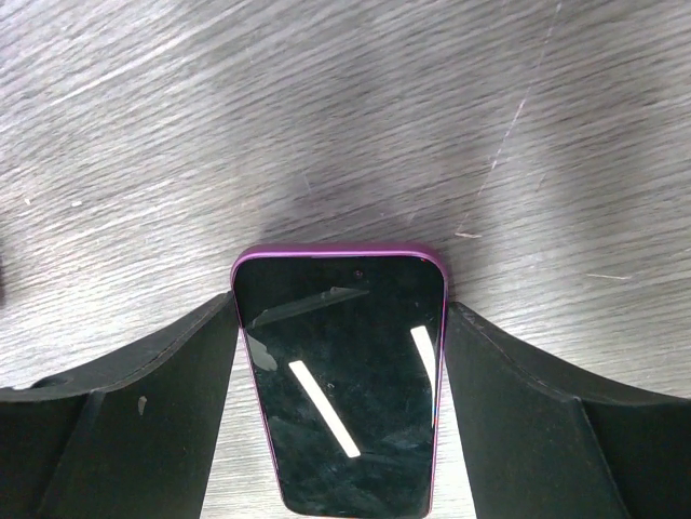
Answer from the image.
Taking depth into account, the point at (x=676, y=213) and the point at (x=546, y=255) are four centimetres apart.
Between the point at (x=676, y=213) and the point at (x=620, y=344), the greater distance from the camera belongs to the point at (x=620, y=344).
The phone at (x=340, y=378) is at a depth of sixteen centimetres.
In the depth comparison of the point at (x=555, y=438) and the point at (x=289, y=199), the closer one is the point at (x=555, y=438).
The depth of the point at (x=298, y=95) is thirteen centimetres.
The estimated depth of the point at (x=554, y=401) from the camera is seven centimetres.
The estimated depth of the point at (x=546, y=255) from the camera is fourteen centimetres.
